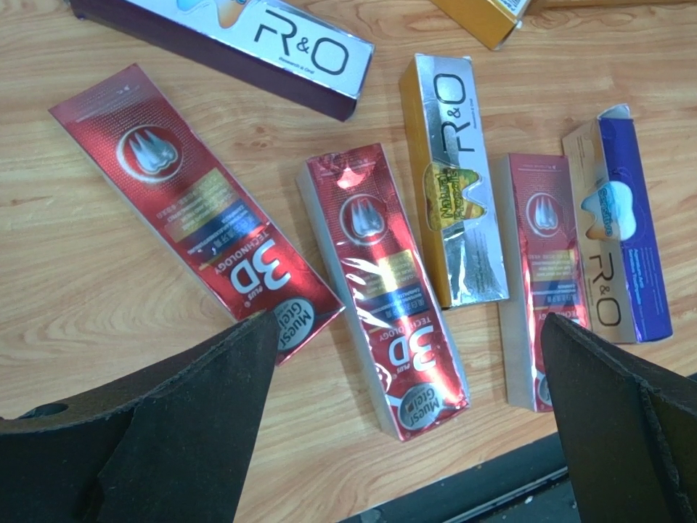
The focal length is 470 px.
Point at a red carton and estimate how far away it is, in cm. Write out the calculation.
Position in the image: (190, 200)
Edge pixels: (92, 87), (309, 339)
Size in the image = √((309 - 92)² + (339 - 87)²) = 333 px
Physical size ≈ 19.2 cm
Distance from the camera = focal length × physical size / size in the image = 470 × 19.2 / 333 = 27.1 cm
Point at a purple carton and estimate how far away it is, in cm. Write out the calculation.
Position in the image: (623, 273)
Edge pixels: (595, 120), (634, 342)
Size in the image = √((634 - 595)² + (342 - 120)²) = 225 px
Physical size ≈ 18.3 cm
Distance from the camera = focal length × physical size / size in the image = 470 × 18.3 / 225 = 38.2 cm
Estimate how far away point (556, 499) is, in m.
0.376
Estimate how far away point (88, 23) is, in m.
0.308
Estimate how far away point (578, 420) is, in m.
0.118
